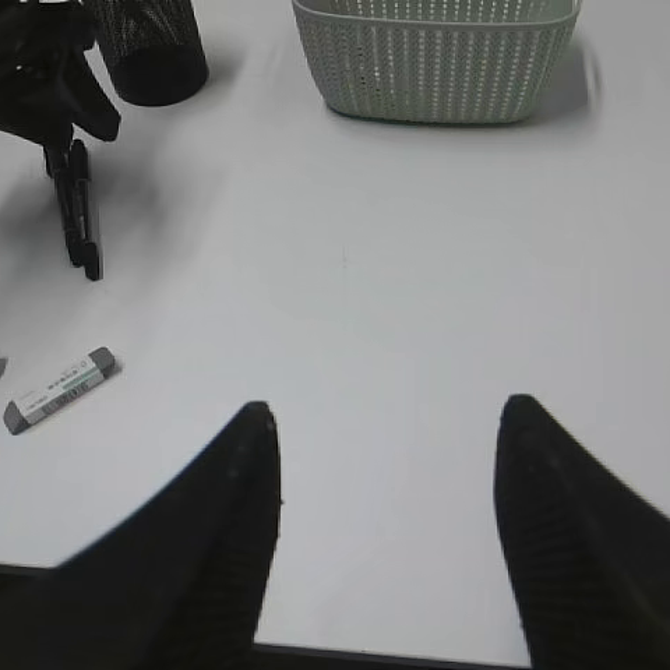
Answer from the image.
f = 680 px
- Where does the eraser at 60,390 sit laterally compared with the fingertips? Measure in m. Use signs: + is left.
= 0.173
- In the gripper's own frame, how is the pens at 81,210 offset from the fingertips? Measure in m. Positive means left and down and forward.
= 0.198, 0.055, 0.348
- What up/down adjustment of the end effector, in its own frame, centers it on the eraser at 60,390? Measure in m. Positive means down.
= 0.119
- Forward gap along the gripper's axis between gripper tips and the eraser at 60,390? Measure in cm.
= 22.4
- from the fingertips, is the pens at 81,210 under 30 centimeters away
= No
